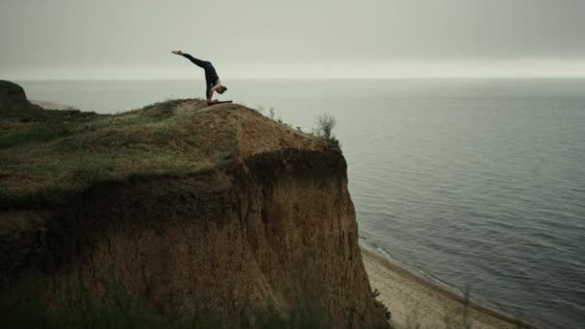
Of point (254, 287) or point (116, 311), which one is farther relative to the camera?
point (254, 287)

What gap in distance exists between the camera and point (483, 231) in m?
38.1

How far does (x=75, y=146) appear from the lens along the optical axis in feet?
49.4

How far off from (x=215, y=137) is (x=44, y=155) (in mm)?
4818

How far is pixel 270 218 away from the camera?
1647 cm

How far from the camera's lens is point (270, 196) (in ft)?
54.3

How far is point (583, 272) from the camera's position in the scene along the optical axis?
30078 mm

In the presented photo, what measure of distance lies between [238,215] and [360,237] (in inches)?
994

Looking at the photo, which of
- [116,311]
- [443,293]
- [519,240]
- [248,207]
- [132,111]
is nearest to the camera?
[116,311]

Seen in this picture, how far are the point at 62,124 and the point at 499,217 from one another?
33.0 metres

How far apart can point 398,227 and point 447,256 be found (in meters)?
6.24

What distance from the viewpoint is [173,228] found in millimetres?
12938

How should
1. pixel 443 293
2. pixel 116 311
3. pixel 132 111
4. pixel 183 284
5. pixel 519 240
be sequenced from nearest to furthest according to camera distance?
1. pixel 116 311
2. pixel 183 284
3. pixel 132 111
4. pixel 443 293
5. pixel 519 240

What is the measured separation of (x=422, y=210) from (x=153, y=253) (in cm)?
3449

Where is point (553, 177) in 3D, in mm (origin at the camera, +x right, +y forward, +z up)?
(27533, 54375, -1369)

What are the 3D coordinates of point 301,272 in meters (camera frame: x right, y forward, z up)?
(0.30, 16.70, -3.50)

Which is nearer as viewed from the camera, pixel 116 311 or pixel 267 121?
pixel 116 311

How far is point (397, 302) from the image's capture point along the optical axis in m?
27.9

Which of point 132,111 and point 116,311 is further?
point 132,111

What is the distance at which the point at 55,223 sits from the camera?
1141 centimetres

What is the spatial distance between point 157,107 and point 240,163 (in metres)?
7.75

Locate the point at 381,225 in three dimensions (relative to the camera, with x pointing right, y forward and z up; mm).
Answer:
(7057, 40906, -4844)

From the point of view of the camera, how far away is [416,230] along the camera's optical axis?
39219 millimetres
